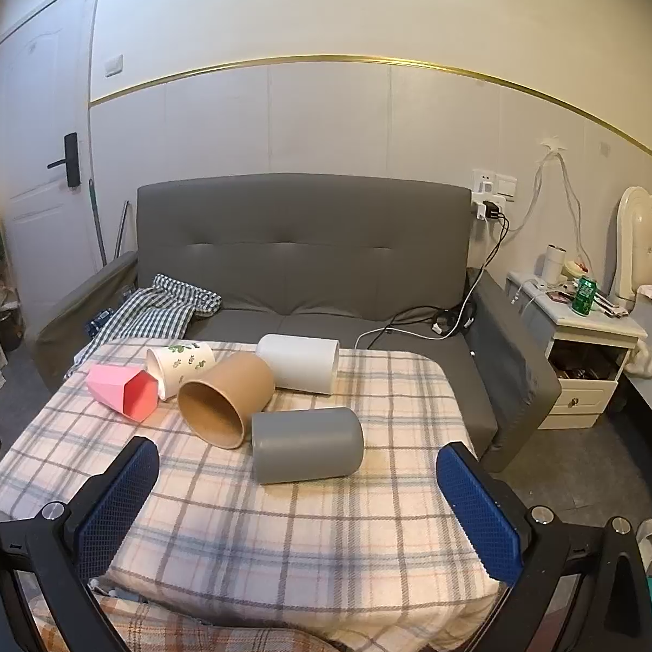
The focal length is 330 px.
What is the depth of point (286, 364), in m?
0.41
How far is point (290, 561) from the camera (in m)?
0.24
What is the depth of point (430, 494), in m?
0.29
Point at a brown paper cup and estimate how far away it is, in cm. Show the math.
Position in the image: (213, 421)
Edges: (198, 435), (250, 353)
Size in the image = √((250 - 198)² + (435 - 353)²) = 97 px
Actual size ≈ 11.5 cm
Distance = focal length × actual size / size in the image = 330 × 11.5 / 97 = 39.1 cm
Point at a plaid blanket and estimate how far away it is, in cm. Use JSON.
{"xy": [367, 561], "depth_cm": 23.8}
